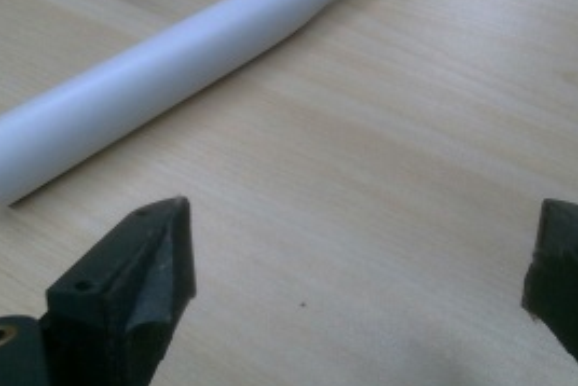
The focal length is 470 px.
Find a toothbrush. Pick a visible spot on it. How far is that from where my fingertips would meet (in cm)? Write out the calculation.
Where the fingertips would meet: pixel (355, 219), depth ≈ 11.2 cm
Toothbrush: pixel (35, 141), depth ≈ 15.4 cm
Ahead = object depth − fingertip depth = 15.4 − 11.2 = 4.2 cm
Right of the fingertips ≈ -10.2 cm
Down from the fingertips ≈ -2.3 cm
Total distance = √(ahead² + right² + down²) = √(4.2² + (-10.2)² + (-2.3)²) = 11.3 cm
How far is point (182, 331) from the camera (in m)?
0.14
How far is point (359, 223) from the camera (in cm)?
15.9
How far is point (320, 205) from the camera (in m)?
0.16
